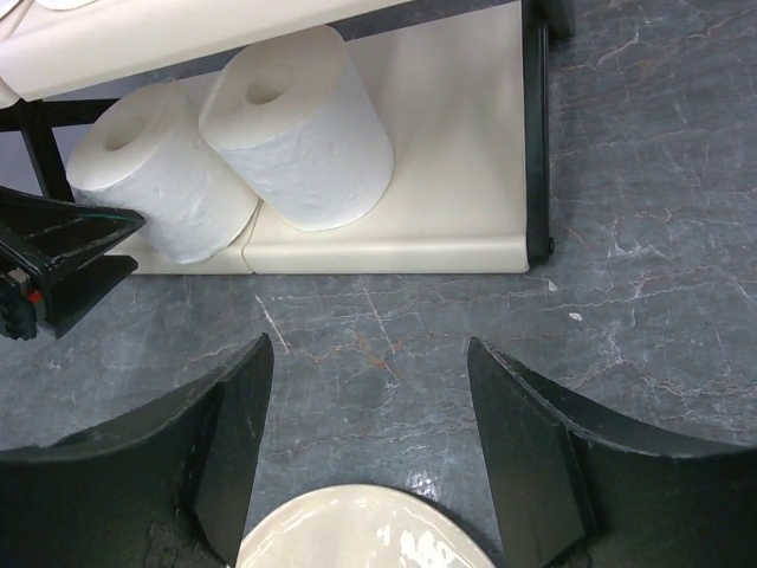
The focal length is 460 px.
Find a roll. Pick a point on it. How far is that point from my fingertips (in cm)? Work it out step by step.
Where the fingertips would meet: pixel (370, 349), depth: about 14.9 cm
Roll: pixel (288, 115), depth: about 28.5 cm
Forward = object depth - fingertip depth = 28.5 - 14.9 = 13.6 cm
Right of the fingertips: about -5.3 cm
Down from the fingertips: about -12.6 cm
Total distance = sqrt(forward^2 + right^2 + down^2) = sqrt(13.6^2 + (-5.3)^2 + (-12.6)^2) = 19.3 cm
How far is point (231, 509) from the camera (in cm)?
10.5
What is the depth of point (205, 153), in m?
0.349
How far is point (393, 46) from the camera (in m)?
0.434
